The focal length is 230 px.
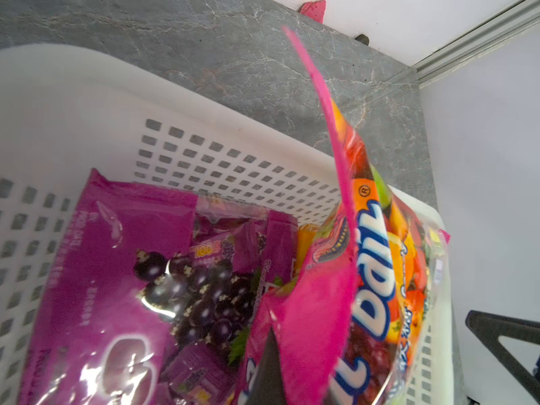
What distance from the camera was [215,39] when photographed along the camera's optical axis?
235 mm

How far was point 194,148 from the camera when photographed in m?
0.131

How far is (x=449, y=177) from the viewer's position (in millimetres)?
472

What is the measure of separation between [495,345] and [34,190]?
284mm

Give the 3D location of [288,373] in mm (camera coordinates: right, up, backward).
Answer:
(5, -46, -65)

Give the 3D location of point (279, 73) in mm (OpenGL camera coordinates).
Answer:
(13, 148, -276)

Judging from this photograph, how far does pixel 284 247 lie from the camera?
16.8cm

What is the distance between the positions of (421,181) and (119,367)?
1.713 feet

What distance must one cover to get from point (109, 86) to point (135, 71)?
0.47 inches

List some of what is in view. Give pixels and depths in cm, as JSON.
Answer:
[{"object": "purple bag", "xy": [114, 280], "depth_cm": 11.5}]

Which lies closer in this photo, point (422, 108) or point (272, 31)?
point (272, 31)

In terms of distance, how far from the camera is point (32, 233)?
0.107 m

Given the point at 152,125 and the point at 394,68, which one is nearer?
the point at 152,125

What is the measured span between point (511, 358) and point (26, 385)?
0.266 metres

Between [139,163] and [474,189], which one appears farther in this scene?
[474,189]

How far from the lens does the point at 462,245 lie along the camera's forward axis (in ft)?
1.522

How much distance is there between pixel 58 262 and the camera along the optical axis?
0.339 ft

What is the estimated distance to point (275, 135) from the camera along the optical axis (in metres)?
0.130
